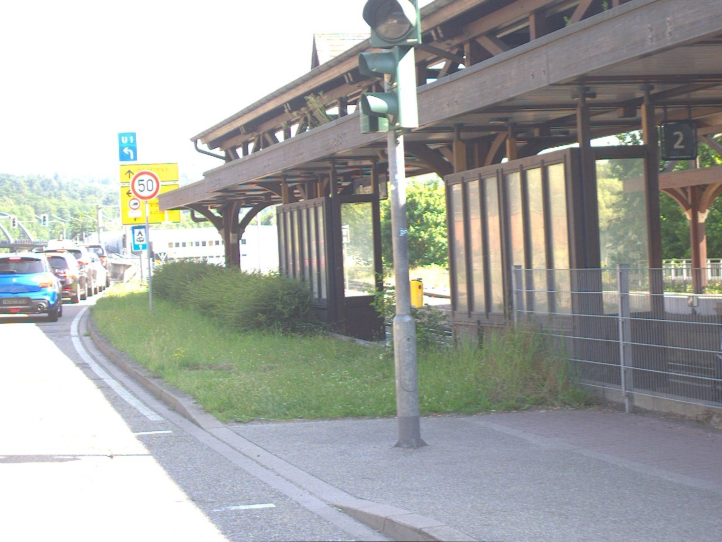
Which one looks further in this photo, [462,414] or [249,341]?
[249,341]

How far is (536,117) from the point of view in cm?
1770

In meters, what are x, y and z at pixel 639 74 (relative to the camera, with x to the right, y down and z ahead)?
(2.45, -1.72, 13.62)

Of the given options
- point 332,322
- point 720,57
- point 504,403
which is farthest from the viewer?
point 332,322

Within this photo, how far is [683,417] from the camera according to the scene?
12316mm

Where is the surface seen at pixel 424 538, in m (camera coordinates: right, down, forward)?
(0.31, 1.30, 7.56)

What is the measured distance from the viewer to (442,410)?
43.8 feet

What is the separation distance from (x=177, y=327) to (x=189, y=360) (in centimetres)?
790

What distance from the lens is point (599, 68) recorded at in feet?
42.4

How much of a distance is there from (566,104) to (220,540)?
30.4ft

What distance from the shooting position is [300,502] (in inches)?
360

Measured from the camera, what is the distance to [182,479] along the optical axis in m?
10.3

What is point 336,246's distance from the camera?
24571mm

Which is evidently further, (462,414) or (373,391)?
(373,391)

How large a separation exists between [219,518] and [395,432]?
3.64 metres

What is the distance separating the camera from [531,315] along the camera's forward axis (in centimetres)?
1490

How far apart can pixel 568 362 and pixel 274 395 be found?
269cm

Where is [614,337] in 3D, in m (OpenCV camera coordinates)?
(2.41, 0.63, 14.68)

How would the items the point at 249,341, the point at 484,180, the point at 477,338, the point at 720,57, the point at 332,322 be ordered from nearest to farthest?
1. the point at 720,57
2. the point at 477,338
3. the point at 484,180
4. the point at 249,341
5. the point at 332,322

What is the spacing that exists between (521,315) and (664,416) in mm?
2889

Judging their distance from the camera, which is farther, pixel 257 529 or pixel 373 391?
pixel 373 391

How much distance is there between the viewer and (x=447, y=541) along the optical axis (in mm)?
7401

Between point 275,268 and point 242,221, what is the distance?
13.5 metres
